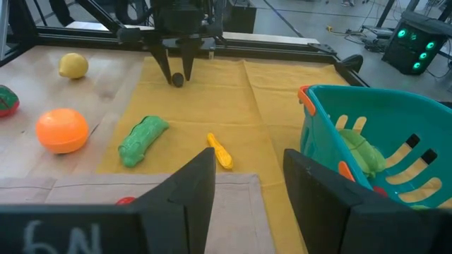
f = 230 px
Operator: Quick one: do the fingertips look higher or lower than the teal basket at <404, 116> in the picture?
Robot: lower
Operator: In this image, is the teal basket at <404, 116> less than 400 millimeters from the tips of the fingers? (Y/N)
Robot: Y
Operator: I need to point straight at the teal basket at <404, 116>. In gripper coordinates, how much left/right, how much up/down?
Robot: right 219 millimeters and down 36 millimeters
